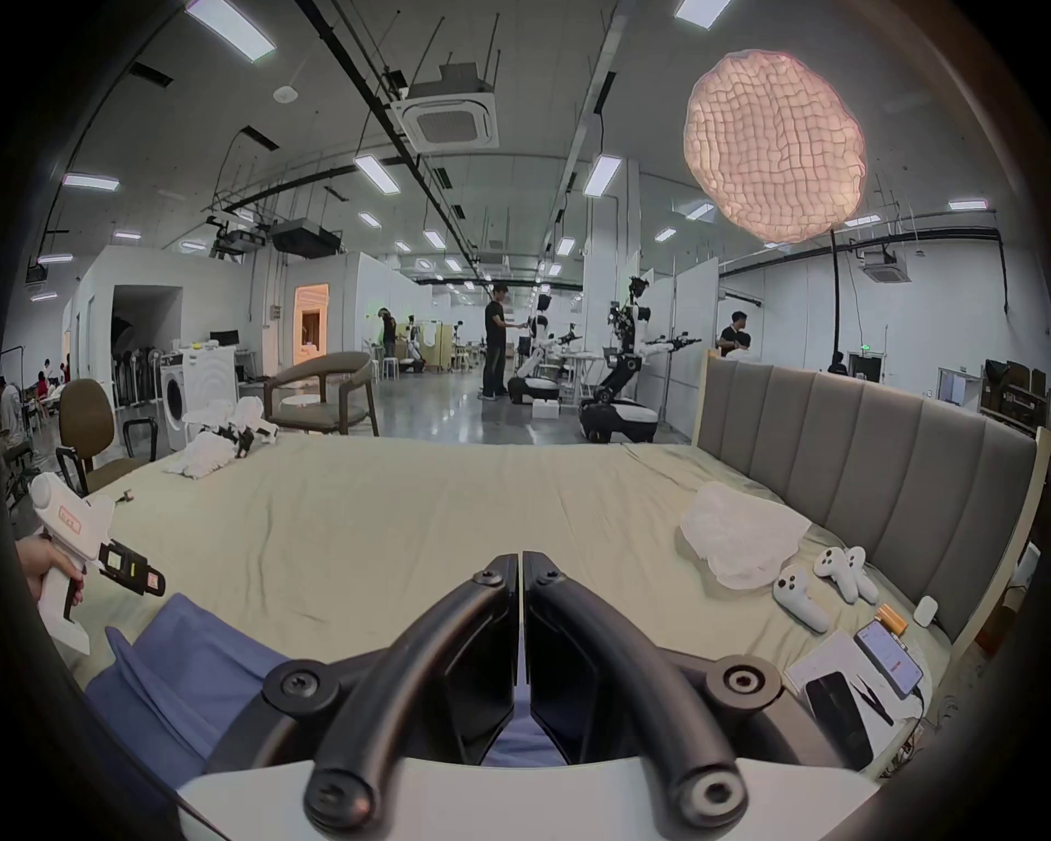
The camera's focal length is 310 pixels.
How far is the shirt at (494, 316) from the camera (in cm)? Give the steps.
Actual size: about 66.1 cm
Edges: (493, 300), (496, 346)
Size in the image = sqrt((496 - 493)^2 + (346 - 300)^2) = 46 px
Depth = focal length * actual size / size in the image = 310 * 66.1 / 46 = 445.5 cm
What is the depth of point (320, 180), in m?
4.36
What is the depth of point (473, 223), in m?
7.08
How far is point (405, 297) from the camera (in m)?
7.08
